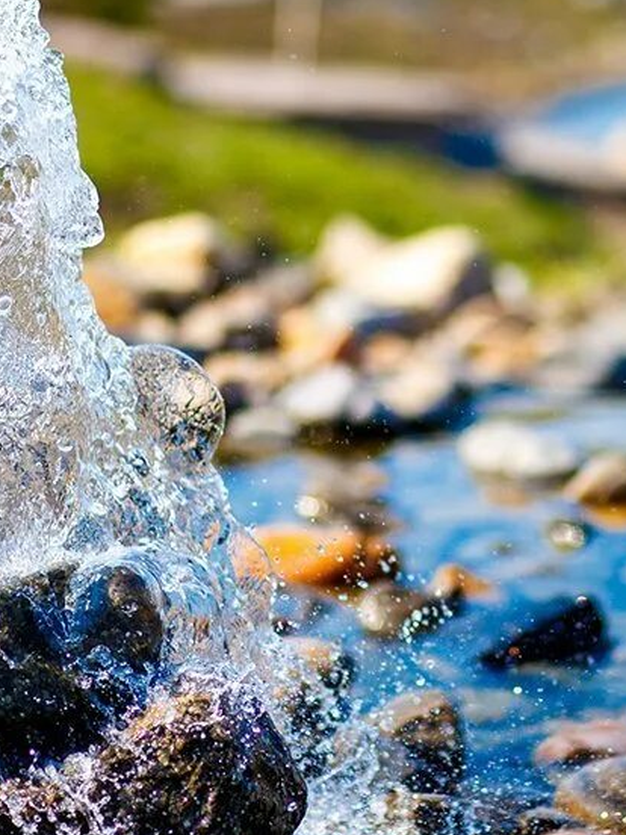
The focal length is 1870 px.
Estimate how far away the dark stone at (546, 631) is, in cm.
406.6
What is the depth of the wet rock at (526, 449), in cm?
539.1
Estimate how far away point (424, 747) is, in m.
3.48
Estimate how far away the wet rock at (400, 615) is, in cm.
419.1
